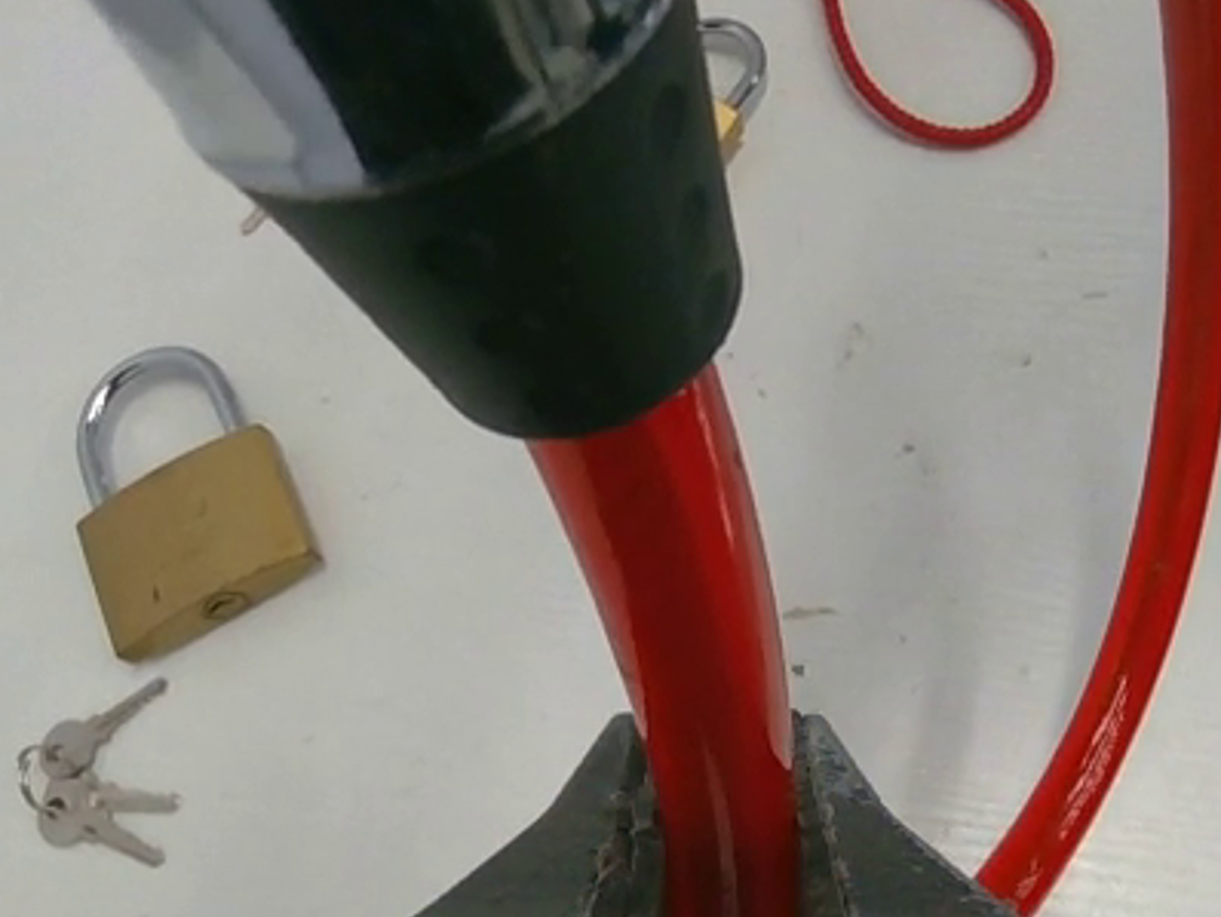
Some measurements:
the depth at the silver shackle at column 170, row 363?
Approx. 0.393 metres
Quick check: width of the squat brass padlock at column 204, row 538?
Approx. 0.068 metres
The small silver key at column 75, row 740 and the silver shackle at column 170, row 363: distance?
Approx. 0.125 metres
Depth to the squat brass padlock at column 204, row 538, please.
Approx. 0.359 metres
